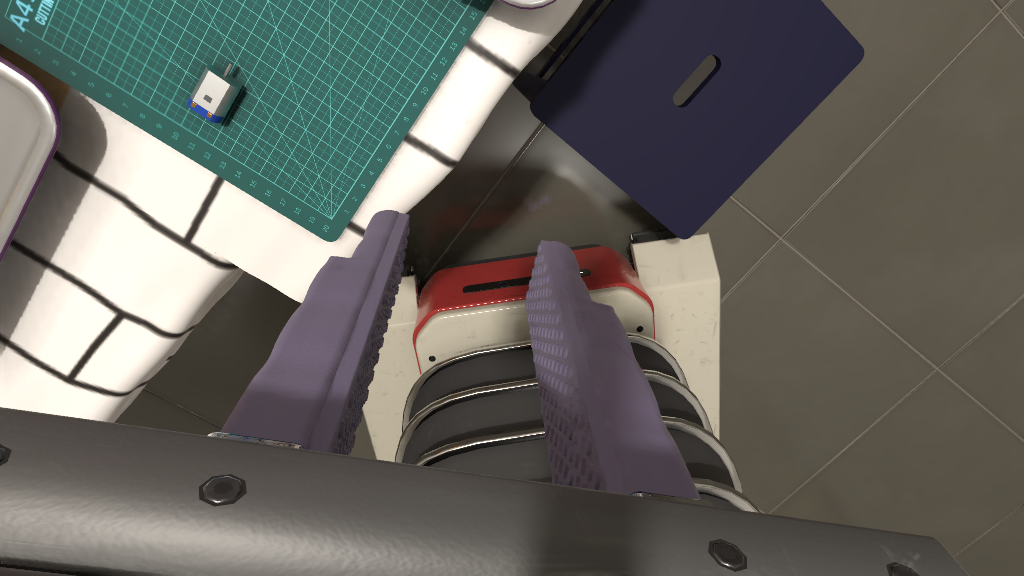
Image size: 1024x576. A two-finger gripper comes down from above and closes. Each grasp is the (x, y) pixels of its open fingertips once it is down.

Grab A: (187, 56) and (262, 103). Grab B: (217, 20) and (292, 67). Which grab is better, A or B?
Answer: A

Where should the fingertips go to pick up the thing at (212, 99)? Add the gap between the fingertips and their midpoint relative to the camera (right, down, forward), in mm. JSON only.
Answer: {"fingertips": [[186, 65], [255, 109]], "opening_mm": 42, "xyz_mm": [-166, -114, 357]}

